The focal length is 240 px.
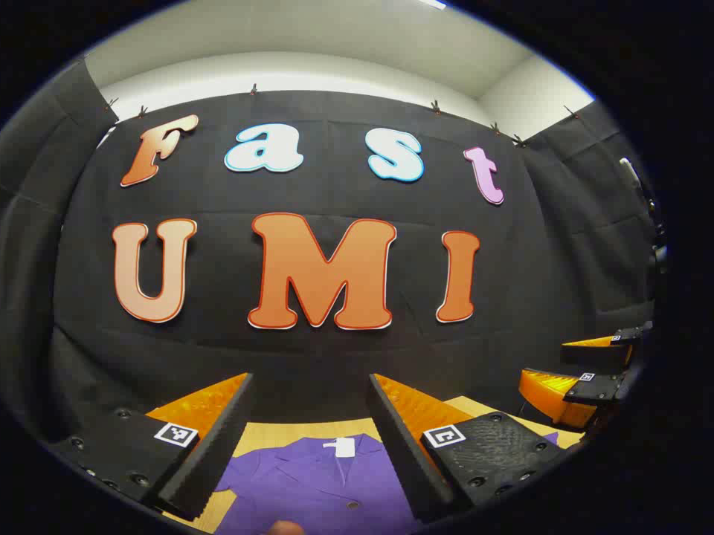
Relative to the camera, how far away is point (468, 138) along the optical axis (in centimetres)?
77.7

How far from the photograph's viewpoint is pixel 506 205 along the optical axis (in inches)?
30.62

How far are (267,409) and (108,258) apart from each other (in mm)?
745

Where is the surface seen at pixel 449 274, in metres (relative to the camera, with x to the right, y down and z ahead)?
(0.279, 0.022, 0.677)

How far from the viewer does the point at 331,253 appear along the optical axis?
0.600 metres

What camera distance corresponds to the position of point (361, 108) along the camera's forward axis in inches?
26.49

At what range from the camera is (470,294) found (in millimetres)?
697

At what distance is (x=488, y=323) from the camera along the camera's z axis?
71.6 cm

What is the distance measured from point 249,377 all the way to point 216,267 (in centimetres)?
50.1

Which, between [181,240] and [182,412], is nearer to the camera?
[182,412]

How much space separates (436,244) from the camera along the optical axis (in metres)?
0.675

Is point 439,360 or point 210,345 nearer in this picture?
point 210,345

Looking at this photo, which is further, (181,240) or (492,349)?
(492,349)

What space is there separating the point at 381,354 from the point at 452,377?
1.004ft

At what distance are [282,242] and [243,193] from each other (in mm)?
195

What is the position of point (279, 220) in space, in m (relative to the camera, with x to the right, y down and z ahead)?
(-0.193, -0.138, 0.569)

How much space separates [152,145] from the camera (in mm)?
494

